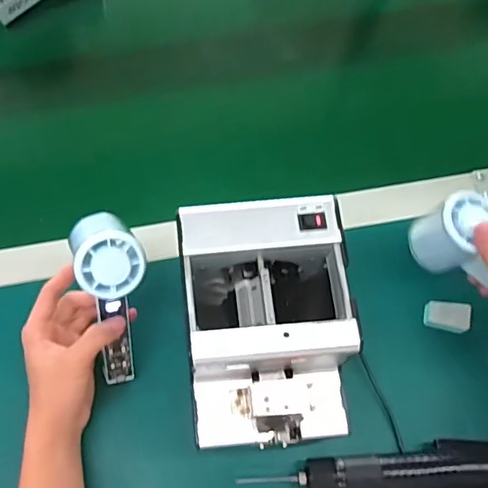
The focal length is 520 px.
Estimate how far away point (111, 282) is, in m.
0.436
